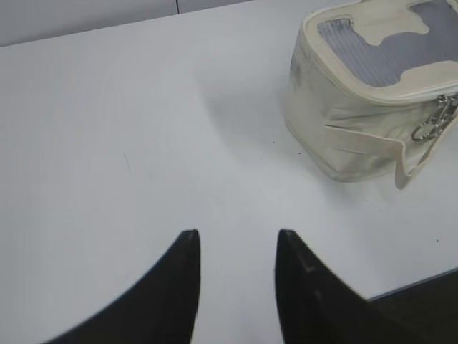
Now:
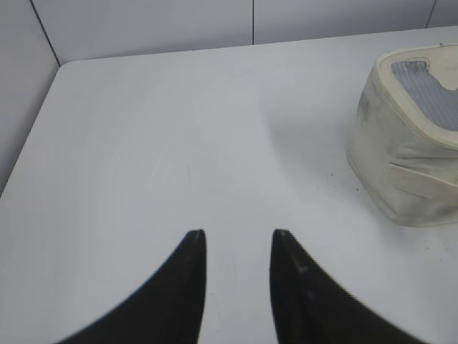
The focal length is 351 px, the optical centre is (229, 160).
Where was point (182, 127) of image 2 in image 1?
[114, 112]
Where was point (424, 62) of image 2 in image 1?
[348, 19]
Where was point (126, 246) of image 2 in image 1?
[69, 249]
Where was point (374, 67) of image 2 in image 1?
[301, 29]
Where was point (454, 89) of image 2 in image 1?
[377, 45]
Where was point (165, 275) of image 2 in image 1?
on the gripper
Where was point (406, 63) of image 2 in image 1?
[331, 22]
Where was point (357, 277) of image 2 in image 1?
[307, 239]
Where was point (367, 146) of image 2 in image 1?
[303, 110]
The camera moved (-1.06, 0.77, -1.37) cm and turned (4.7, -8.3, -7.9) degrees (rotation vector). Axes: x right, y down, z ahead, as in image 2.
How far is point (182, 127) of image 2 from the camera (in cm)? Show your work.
In image 1: (114, 112)
Lens distortion: small
Corrected for the turn = (114, 112) rotated by (-4.7, 8.3, 7.9) degrees = (174, 131)
Parallax in x = 174 - 182 = -8 px, too small to triangulate
Depth by eye ~ 54.4 cm
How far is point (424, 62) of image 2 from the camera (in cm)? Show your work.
In image 1: (348, 19)
Lens distortion: small
Corrected for the turn = (348, 19) rotated by (-4.7, 8.3, 7.9) degrees = (421, 65)
Parallax in x = 421 - 424 = -3 px, too small to triangulate
Depth by eye ~ 37.8 cm
